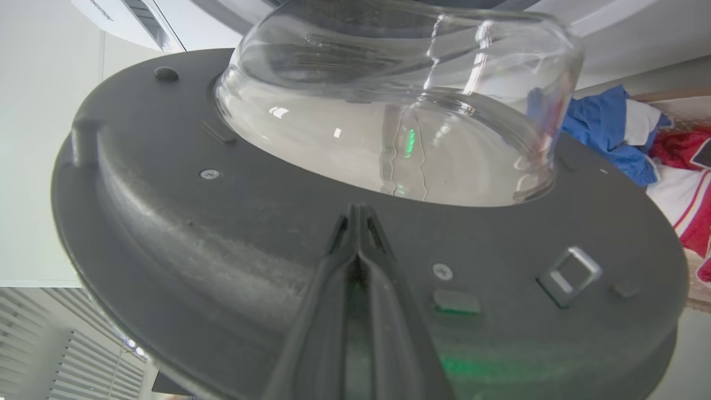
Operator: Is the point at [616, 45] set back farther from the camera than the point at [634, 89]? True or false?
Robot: false
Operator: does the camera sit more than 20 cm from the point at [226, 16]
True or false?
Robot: true
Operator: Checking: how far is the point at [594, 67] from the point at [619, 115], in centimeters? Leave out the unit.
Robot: 8
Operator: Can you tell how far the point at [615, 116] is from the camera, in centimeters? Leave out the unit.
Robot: 36
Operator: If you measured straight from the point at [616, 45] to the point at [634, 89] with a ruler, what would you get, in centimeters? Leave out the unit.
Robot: 15
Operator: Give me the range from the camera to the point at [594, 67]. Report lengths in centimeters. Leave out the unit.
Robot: 38
